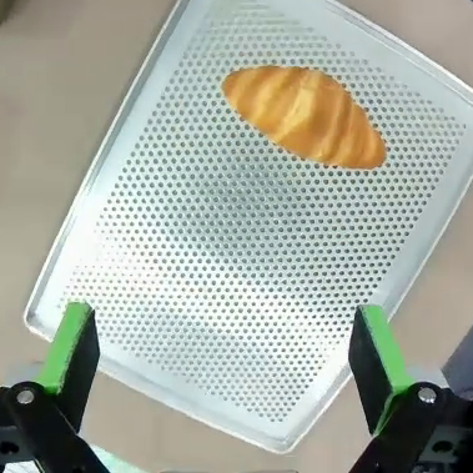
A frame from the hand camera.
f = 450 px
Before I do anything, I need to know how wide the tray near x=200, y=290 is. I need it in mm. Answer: My estimate is 308 mm.
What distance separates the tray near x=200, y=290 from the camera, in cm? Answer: 40.7 cm, roughly.
